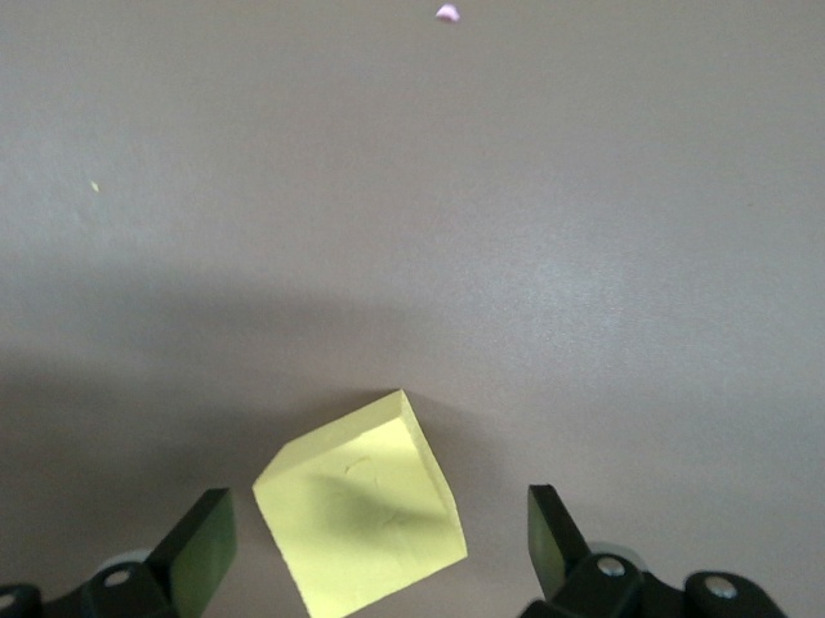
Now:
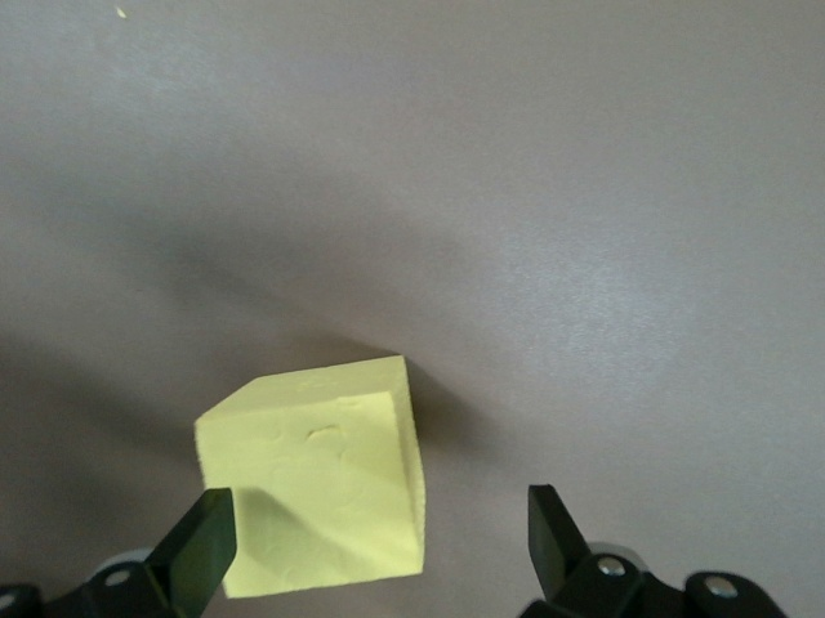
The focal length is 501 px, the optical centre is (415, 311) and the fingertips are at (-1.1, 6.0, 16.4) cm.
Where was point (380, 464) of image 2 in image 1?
[409, 478]
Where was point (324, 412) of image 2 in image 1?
[353, 449]
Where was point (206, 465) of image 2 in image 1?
[271, 520]
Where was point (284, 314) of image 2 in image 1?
[295, 385]
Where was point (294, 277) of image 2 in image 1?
[295, 353]
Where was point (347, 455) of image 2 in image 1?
[380, 478]
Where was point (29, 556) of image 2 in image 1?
out of view
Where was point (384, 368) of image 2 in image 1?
[390, 402]
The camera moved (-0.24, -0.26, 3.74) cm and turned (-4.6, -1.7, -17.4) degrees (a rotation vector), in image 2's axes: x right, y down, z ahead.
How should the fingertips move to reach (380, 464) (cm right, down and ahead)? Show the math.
Match in image 1: (409, 478)
Lens distortion: small
Corrected for the turn = (409, 478) rotated by (4.6, 1.7, 17.4) degrees = (381, 428)
Shift in y = 428 - 464 = -36 px
Pixels from centre = 428 - 311 = 117 px
Depth = (focal length × move down - pixels from centre × move ahead) / shift = (501 × (-0.26) - 117 × 3.74) / (-36) = (-130.26 - 437.58) / (-36) = -567.84 / (-36) = 15.8 cm
Right of the camera = (x - centre x) × depth / focal length = (380 - 415) × 15.8 / 501 = -1.1 cm
Down from the camera = (y - centre y) × depth / focal length = (464 - 311) × 15.8 / 501 = 4.8 cm
From the fingertips = (right, down, depth) - fingertips = (-1.1, 4.8, 15.8) - (-1.1, 6.0, 16.4) = (0.0, -1.2, -0.6) cm
Between the fingers? maybe
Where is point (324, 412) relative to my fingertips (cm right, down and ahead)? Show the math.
Match in image 1: (353, 449)
Lens distortion: small
Corrected for the turn = (353, 449) rotated by (4.6, 1.7, 17.4) degrees = (337, 385)
Shift in y = 385 - 412 = -27 px
Pixels from centre = 385 - 311 = 74 px
Depth = (focal length × move down - pixels from centre × move ahead) / shift = (501 × (-0.26) - 74 × 3.74) / (-27) = (-130.26 - 276.76) / (-27) = -407.02 / (-27) = 15.1 cm
Right of the camera = (x - centre x) × depth / focal length = (324 - 415) × 15.1 / 501 = -2.7 cm
Down from the camera = (y - centre y) × depth / focal length = (412 - 311) × 15.1 / 501 = 3.0 cm
From the fingertips = (right, down, depth) - fingertips = (-2.7, 3.0, 15.1) - (-1.1, 6.0, 16.4) = (-1.6, -3.0, -1.3) cm
Between the fingers? no
